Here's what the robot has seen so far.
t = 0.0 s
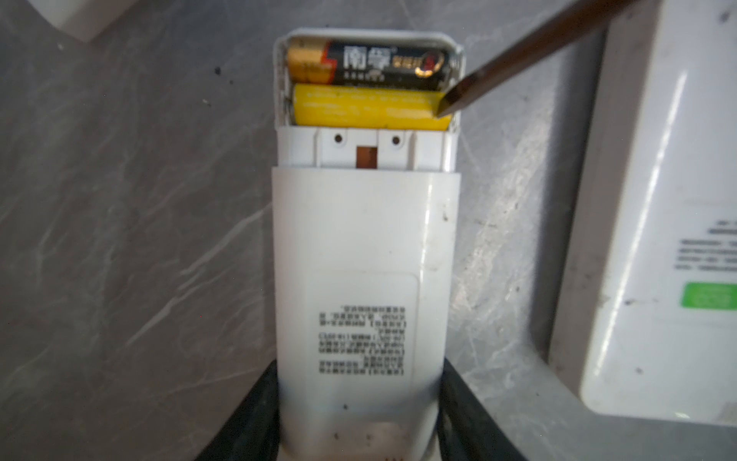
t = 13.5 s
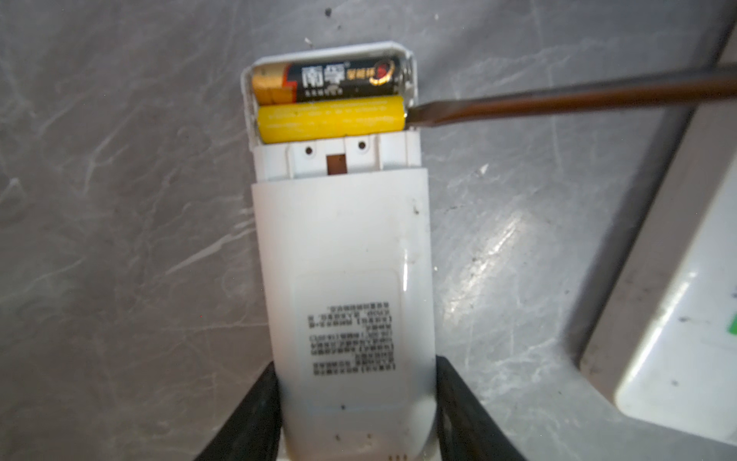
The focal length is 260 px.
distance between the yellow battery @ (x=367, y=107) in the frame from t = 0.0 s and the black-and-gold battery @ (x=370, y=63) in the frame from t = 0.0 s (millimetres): 10
